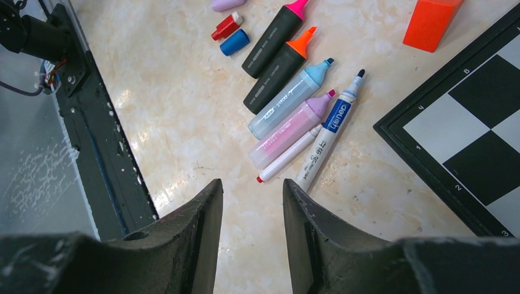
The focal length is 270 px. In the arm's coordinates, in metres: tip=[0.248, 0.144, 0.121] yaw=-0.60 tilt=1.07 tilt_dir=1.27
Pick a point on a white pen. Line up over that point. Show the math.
White pen: at (273, 168)
Going straight down, the gripper lands at: (311, 183)
Gap right in the image ≈ -0.035 m
Gap up in the image ≈ 0.014 m
Image right, in the arm's axes = (cos(yaw), sin(yaw)) = (cos(-0.60), sin(-0.60)) = (0.825, -0.565)
Image up, in the arm's axes = (-sin(yaw), cos(yaw)) = (0.565, 0.825)
Move = gap right * image right + gap up * image up = -0.035 * (0.825, -0.565) + 0.014 * (0.565, 0.825) = (-0.021, 0.031) m
New position = tip + move = (0.248, 0.144) + (-0.021, 0.031) = (0.227, 0.175) m
Distance to move = sqrt((-0.021)^2 + 0.031^2) = 0.037 m
Already lined up (within 0.02 m)? 0.037 >= 0.02, so no
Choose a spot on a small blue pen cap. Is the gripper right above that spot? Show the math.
Small blue pen cap: at (237, 41)
Going straight down, the gripper lands at: (311, 183)
Gap right in the image ≈ -0.074 m
Gap up in the image ≈ 0.153 m
Image right, in the arm's axes = (cos(yaw), sin(yaw)) = (cos(-0.60), sin(-0.60)) = (0.825, -0.565)
Image up, in the arm's axes = (-sin(yaw), cos(yaw)) = (0.565, 0.825)
Move = gap right * image right + gap up * image up = -0.074 * (0.825, -0.565) + 0.153 * (0.565, 0.825) = (0.025, 0.168) m
New position = tip + move = (0.248, 0.144) + (0.025, 0.168) = (0.273, 0.312) m
Distance to move = sqrt(0.025^2 + 0.168^2) = 0.170 m
Lined up (within 0.02 m)? 0.170 >= 0.02, so no
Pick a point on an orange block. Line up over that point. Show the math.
Orange block: at (428, 27)
Going straight down, the gripper lands at: (311, 183)
Gap right in the image ≈ 0.100 m
Gap up in the image ≈ 0.117 m
Image right, in the arm's axes = (cos(yaw), sin(yaw)) = (cos(-0.60), sin(-0.60)) = (0.825, -0.565)
Image up, in the arm's axes = (-sin(yaw), cos(yaw)) = (0.565, 0.825)
Move = gap right * image right + gap up * image up = 0.100 * (0.825, -0.565) + 0.117 * (0.565, 0.825) = (0.149, 0.040) m
New position = tip + move = (0.248, 0.144) + (0.149, 0.040) = (0.397, 0.184) m
Distance to move = sqrt(0.149^2 + 0.040^2) = 0.154 m
Already lined up (within 0.02 m)? 0.154 >= 0.02, so no
